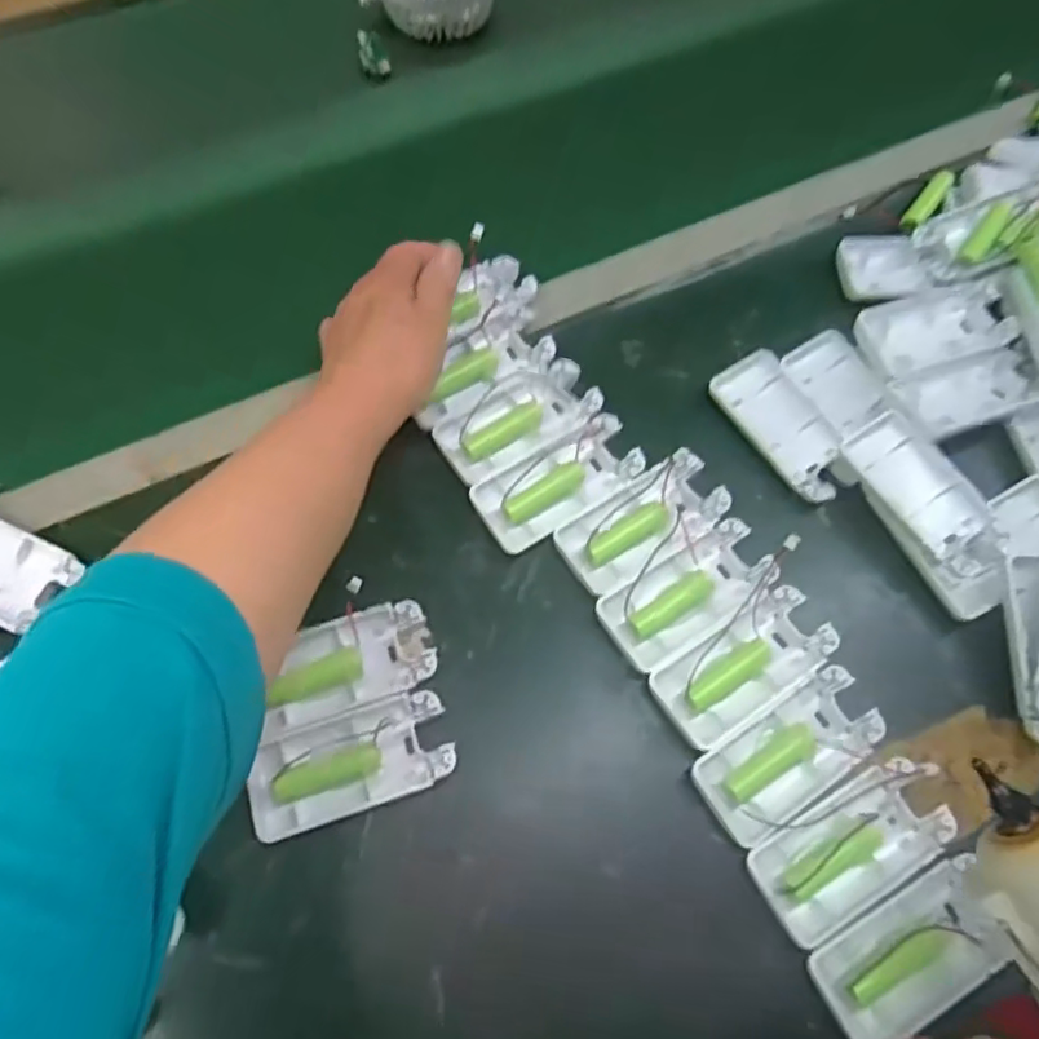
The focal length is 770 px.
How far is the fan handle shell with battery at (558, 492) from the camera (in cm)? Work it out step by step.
Endpoints: (493, 538), (639, 449)
Actual span ≈ 9.4 cm
Span in the image = √((639 - 493)² + (538 - 449)²) = 171 px
Depth = focal length × actual span / span in the image = 770 × 9.4 / 171 = 42.3 cm
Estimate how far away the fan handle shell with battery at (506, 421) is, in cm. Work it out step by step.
Endpoints: (458, 477), (597, 388)
Actual span ≈ 9.6 cm
Span in the image = √((597 - 458)² + (477 - 388)²) = 165 px
Depth = focal length × actual span / span in the image = 770 × 9.6 / 165 = 44.8 cm
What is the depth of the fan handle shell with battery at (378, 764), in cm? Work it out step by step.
Endpoints: (251, 816), (454, 744)
Actual span ≈ 10.3 cm
Span in the image = √((454 - 251)² + (816 - 744)²) = 215 px
Depth = focal length × actual span / span in the image = 770 × 10.3 / 215 = 36.9 cm
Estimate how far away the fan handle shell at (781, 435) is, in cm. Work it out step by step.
Endpoints: (734, 363), (835, 497)
Actual span ≈ 9.7 cm
Span in the image = √((835 - 734)² + (497 - 363)²) = 168 px
Depth = focal length × actual span / span in the image = 770 × 9.7 / 168 = 44.5 cm
